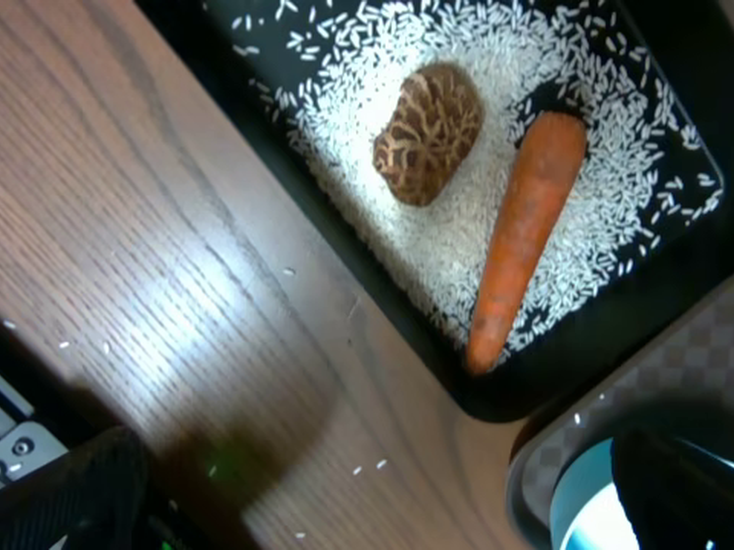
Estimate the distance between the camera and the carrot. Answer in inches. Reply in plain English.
It's about 8.5 inches away.
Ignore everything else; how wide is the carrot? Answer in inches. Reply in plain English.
Approximately 0.9 inches.
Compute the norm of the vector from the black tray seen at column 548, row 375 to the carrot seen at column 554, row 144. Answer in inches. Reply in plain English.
roughly 4.5 inches
